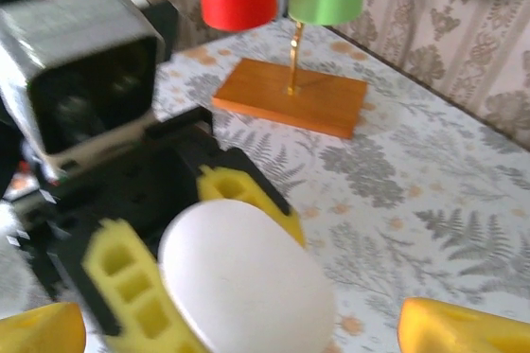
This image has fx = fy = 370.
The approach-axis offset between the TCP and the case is 1.4 centimetres.
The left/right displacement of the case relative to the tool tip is 0.3 centimetres to the right.
